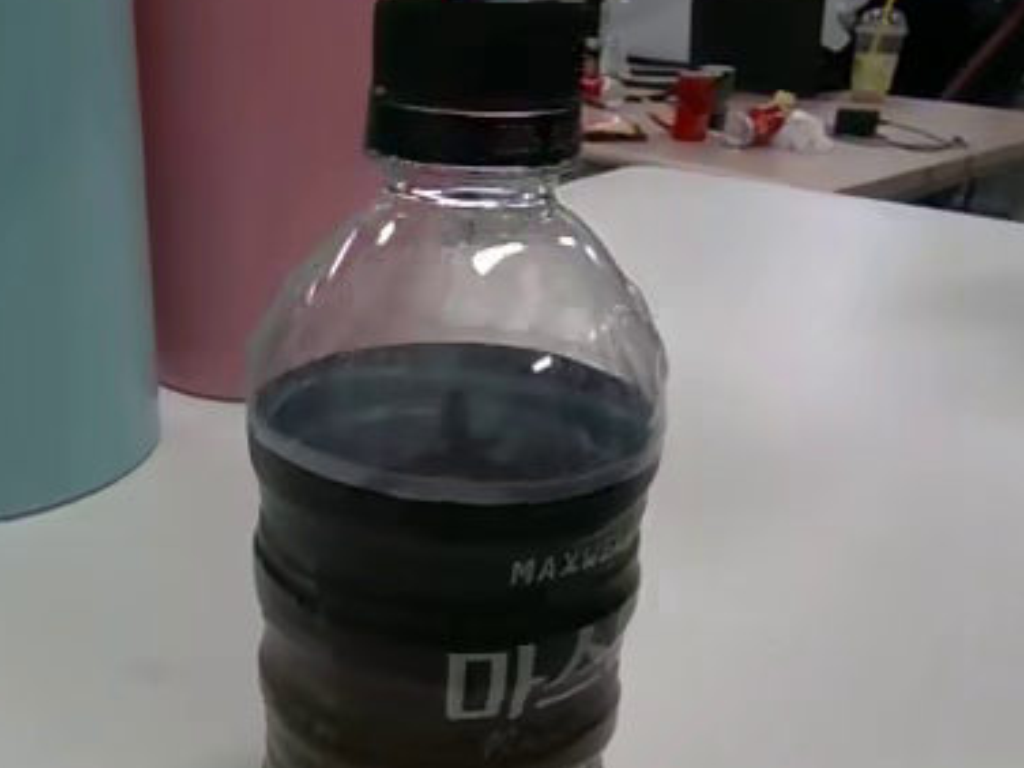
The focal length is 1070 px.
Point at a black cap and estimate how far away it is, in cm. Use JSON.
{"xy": [458, 74], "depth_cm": 13.9}
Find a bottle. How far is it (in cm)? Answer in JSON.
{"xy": [458, 445], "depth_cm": 14.9}
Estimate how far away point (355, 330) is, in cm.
15.3
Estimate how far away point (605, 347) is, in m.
0.15
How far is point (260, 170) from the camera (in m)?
0.43
